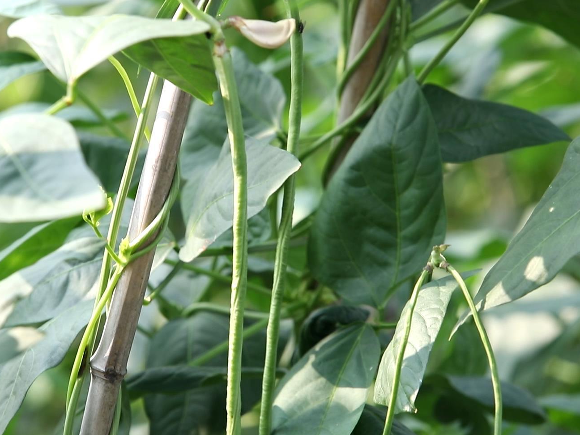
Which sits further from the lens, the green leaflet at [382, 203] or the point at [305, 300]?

The point at [305, 300]

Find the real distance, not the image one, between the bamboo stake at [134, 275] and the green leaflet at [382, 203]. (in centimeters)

14.4cm

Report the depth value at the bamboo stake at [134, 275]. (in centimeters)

49.4cm

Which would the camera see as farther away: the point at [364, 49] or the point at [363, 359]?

The point at [364, 49]

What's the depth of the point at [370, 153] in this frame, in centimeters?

55.2cm

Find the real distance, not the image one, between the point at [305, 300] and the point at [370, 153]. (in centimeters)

13.7cm

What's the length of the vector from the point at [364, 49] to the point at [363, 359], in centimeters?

19.6cm

